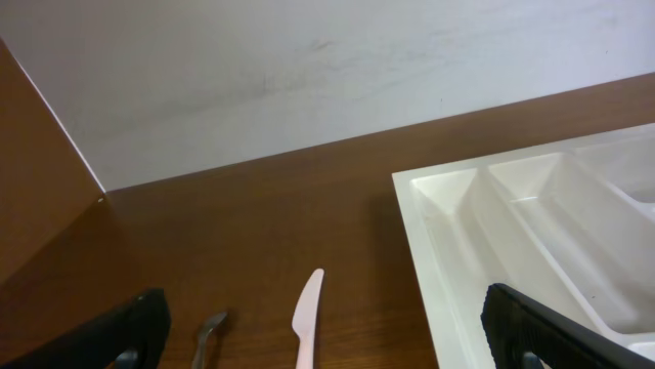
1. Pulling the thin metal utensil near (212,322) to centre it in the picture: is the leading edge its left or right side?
right
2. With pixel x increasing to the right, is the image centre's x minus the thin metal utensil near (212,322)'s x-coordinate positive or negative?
positive
